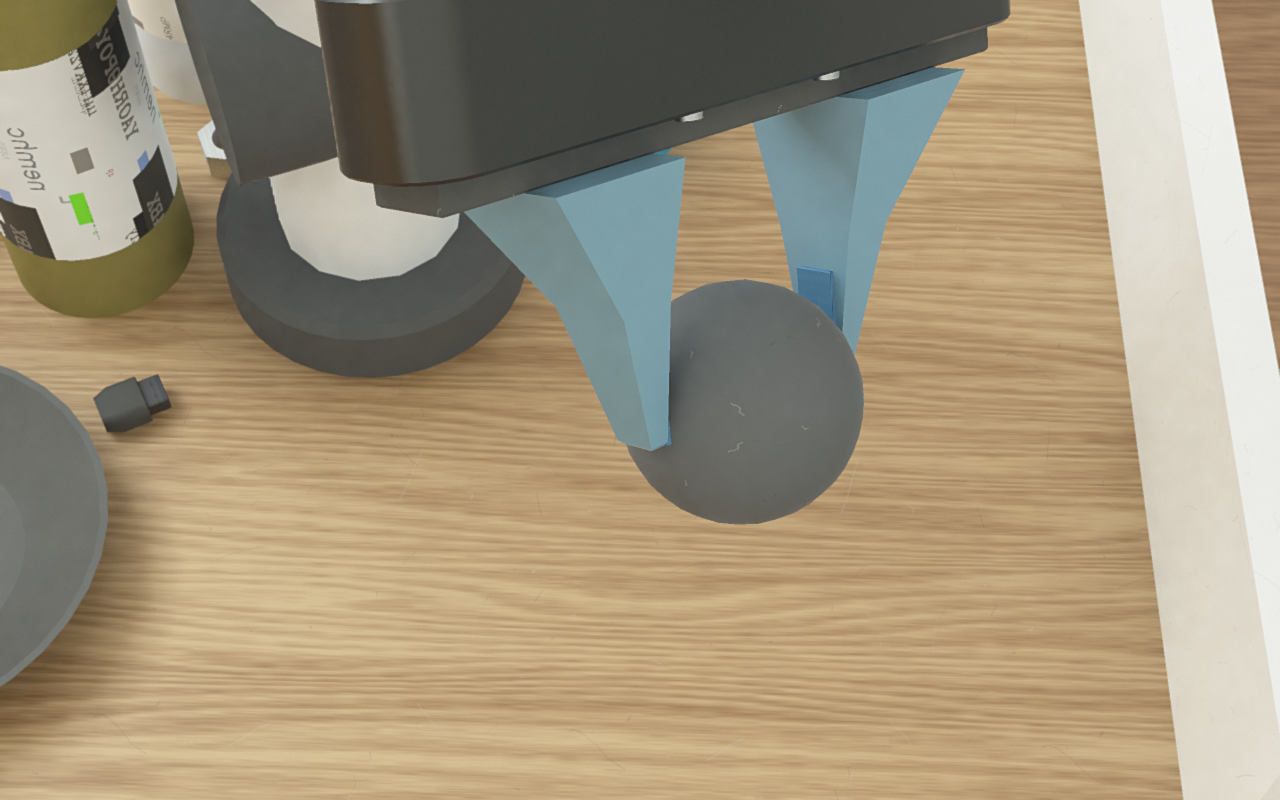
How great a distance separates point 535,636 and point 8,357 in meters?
0.254

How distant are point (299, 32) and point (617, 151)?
0.377 metres

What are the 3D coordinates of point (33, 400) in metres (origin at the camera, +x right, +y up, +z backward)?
(-0.238, 0.000, -0.761)

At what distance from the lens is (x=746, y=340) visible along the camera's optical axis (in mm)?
330

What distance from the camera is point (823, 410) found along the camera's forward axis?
0.331 metres

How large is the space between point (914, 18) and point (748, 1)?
43 mm

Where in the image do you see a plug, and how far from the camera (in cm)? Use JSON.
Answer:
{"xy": [131, 403], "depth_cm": 77.3}

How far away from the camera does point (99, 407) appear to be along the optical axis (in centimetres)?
77.3

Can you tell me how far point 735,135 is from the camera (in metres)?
0.868

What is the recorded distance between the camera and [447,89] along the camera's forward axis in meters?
0.274

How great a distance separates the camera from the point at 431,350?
2.573ft

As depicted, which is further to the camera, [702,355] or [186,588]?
[186,588]

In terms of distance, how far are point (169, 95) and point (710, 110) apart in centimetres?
60.8

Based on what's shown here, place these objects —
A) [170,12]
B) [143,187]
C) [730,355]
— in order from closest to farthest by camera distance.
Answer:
[730,355] < [143,187] < [170,12]

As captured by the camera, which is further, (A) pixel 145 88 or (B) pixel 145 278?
(B) pixel 145 278

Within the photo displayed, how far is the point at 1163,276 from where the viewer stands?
750 mm

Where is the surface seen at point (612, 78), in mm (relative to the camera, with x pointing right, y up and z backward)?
(-4, 49, -294)

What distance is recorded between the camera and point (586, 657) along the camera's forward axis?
2.387 ft
